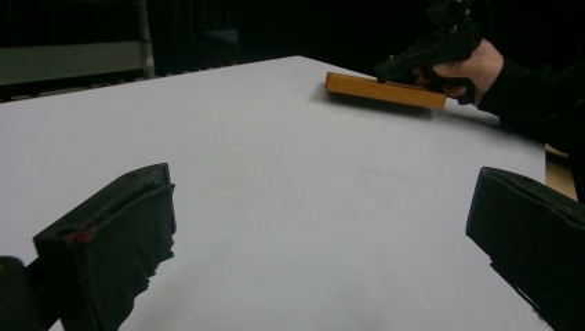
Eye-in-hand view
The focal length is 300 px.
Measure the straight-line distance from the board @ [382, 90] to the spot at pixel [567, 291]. around 0.392 m
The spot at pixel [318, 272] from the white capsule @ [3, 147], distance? I don't see the white capsule anywhere in the frame.
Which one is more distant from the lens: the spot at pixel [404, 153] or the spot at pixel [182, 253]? the spot at pixel [404, 153]
